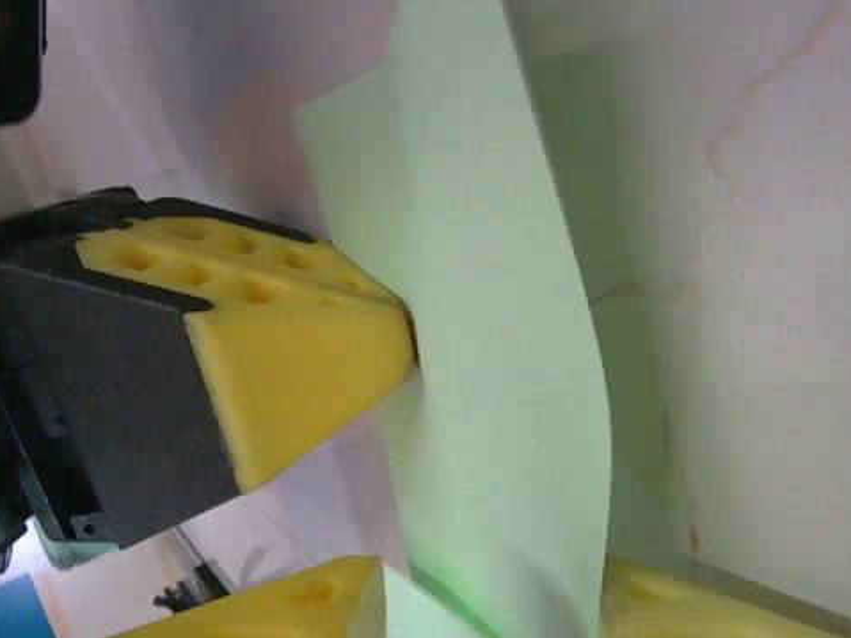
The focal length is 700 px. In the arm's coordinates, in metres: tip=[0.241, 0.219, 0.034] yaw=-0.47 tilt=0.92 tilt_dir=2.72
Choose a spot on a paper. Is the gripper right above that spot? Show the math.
Paper: at (425, 153)
Going straight down, the gripper lands at: (570, 535)
Offset right in the picture ~ -0.041 m
Offset up in the picture ~ 0.048 m
Picture right, in the arm's axes = (cos(yaw), sin(yaw)) = (cos(-0.47), sin(-0.47)) = (0.892, -0.453)
Picture up, in the arm's axes = (-sin(yaw), cos(yaw)) = (0.453, 0.892)
Move = offset right * picture right + offset up * picture up = -0.041 * (0.892, -0.453) + 0.048 * (0.453, 0.892) = (-0.015, 0.061) m
Target = tip + move = (0.241, 0.219) + (-0.015, 0.061) = (0.226, 0.280) m
Distance to move = sqrt((-0.015)**2 + 0.061**2) = 0.063 m
Lined up (within 0.02 m)? 0.063 >= 0.02, so no
